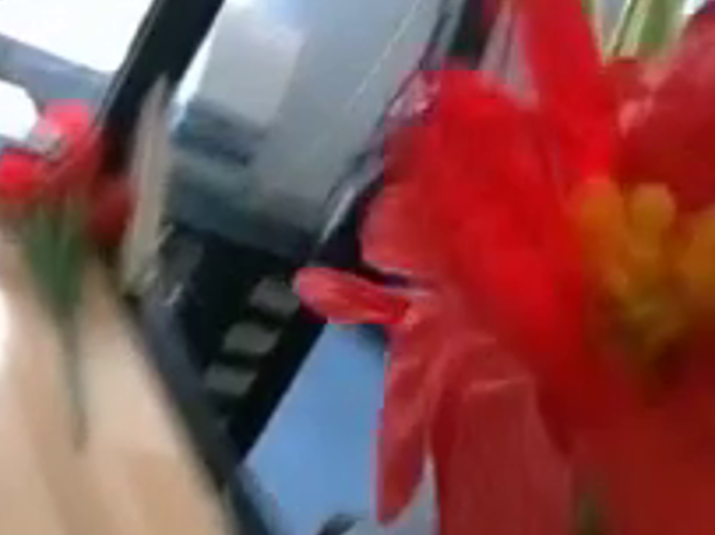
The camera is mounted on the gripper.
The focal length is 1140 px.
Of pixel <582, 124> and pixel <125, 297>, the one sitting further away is pixel <125, 297>.
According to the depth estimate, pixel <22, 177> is 815 mm from the camera.
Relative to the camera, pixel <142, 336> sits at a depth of 748 mm.
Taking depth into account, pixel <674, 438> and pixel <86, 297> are 709 mm apart.
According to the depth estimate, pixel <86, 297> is 753 mm from the camera.
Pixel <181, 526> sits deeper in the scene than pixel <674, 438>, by 518 mm.
